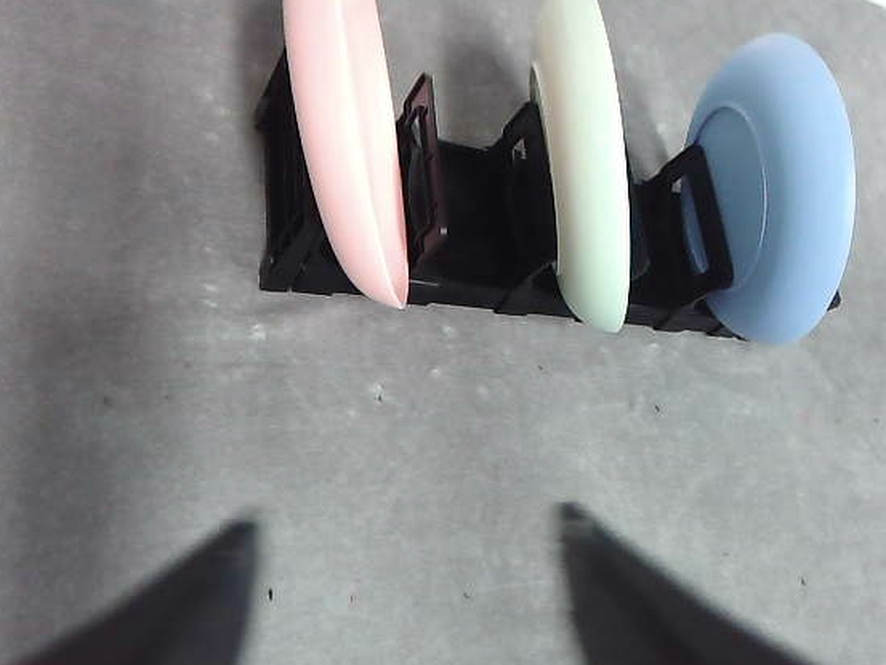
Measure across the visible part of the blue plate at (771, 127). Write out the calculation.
Real size: about 18.0 cm
Edge pixels: (759, 39), (793, 340)
Size in the image = sqrt((793 - 759)^2 + (340 - 39)^2) = 303 px
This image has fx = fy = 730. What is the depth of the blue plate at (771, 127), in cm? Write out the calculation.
Depth = focal length * real size / size in the image = 730 * 18.0 / 303 = 43.4 cm
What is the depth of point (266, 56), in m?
0.463
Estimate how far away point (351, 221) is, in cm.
29.8
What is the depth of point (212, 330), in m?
0.390
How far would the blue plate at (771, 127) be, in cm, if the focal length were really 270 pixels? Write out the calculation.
Depth = focal length * real size / size in the image = 270 * 18.0 / 303 = 16.0 cm
